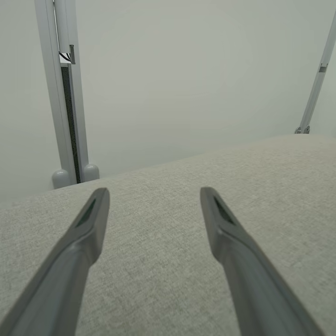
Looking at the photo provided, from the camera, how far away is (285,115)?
97.5cm

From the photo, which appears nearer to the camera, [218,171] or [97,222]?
[97,222]

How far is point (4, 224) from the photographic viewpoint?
19.8 cm

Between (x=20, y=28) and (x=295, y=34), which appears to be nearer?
(x=20, y=28)

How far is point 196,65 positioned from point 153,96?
0.509 ft

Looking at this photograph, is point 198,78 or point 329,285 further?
point 198,78

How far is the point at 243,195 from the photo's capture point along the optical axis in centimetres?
25.5

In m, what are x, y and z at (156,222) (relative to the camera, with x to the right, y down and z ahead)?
(-0.010, 0.049, 0.202)

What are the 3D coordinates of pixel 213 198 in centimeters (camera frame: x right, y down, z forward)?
(1.9, 1.3, 9.5)

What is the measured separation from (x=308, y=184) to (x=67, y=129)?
0.48 m

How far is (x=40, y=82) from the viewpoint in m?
0.45

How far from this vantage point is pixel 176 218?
0.683 feet

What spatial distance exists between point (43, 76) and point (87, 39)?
0.12 metres

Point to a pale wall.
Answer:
(188,70)

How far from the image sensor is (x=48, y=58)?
0.44 m

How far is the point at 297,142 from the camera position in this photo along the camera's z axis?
49.4cm

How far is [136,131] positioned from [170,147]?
0.13 meters

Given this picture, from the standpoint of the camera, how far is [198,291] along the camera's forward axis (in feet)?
0.45
